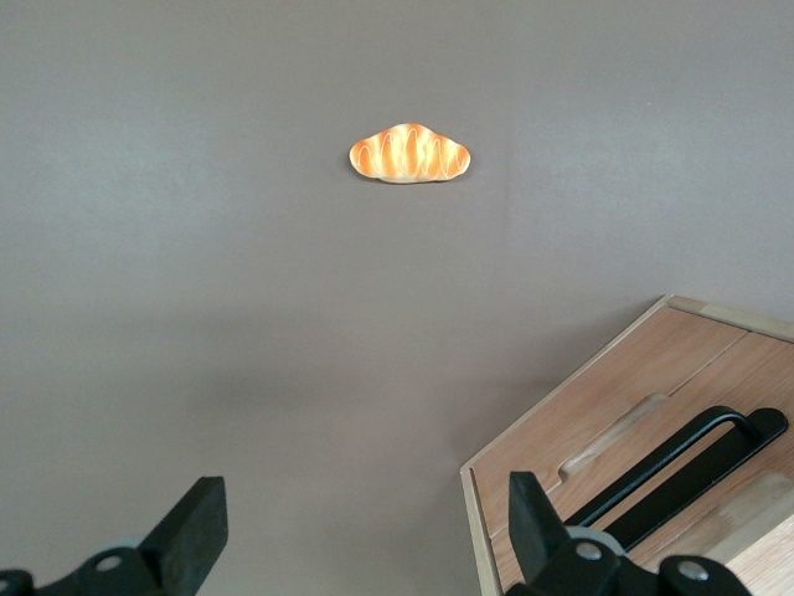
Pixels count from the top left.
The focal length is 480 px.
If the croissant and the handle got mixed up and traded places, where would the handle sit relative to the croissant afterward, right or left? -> left
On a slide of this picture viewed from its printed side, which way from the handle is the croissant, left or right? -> left
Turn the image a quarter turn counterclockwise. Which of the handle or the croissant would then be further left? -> the croissant
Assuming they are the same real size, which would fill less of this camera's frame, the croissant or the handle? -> the croissant
